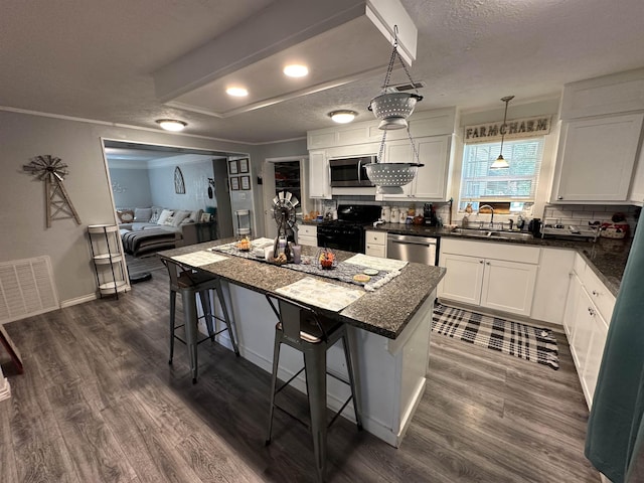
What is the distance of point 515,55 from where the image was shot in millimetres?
1896

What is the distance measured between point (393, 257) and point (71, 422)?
3258 mm

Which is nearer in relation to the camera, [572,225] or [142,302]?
[572,225]

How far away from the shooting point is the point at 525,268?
8.82ft

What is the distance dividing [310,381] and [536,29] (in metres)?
2.38

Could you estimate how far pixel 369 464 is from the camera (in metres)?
1.47

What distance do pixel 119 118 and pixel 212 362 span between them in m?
3.30

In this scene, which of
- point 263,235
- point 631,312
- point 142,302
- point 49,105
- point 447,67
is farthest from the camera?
point 263,235

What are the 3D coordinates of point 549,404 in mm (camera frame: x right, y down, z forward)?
(1582, 1128, 1840)

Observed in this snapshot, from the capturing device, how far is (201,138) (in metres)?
4.66

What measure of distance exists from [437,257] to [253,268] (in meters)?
2.21

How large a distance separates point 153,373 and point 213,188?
5297 mm

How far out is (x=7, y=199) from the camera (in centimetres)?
299

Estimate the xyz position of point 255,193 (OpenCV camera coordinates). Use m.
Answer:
(-1.43, -1.02, 5.67)

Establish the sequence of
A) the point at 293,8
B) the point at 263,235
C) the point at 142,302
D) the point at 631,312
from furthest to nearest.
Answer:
1. the point at 263,235
2. the point at 142,302
3. the point at 293,8
4. the point at 631,312

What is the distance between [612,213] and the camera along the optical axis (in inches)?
107

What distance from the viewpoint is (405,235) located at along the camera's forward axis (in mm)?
3322

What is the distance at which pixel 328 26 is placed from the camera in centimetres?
127

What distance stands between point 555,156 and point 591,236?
2.89 feet

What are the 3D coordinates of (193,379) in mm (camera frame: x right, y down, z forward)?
(-1009, 1088, 2084)

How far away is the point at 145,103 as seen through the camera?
2.82 metres

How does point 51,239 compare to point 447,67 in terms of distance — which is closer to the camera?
point 447,67

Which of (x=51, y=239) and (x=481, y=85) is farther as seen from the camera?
(x=51, y=239)
